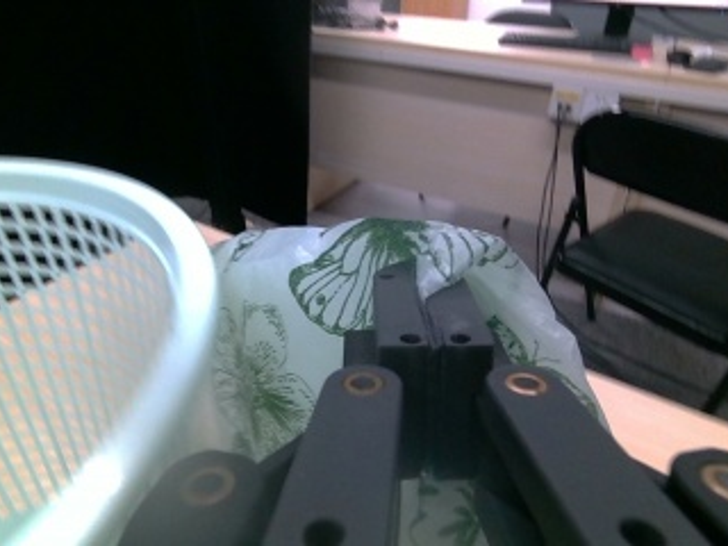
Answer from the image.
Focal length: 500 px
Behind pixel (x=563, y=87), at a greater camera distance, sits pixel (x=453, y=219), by 2.7 feet.
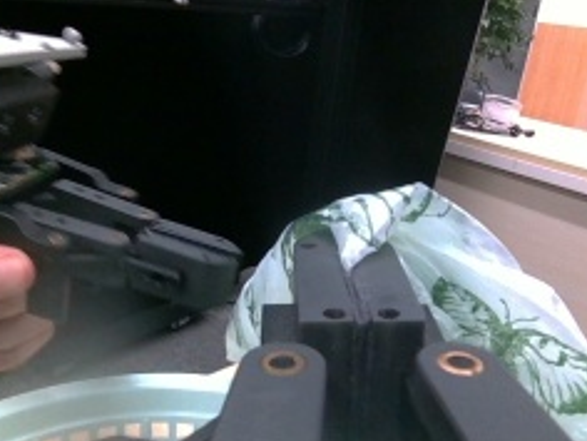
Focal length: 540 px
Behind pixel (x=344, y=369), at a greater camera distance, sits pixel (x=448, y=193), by 5.6 feet.
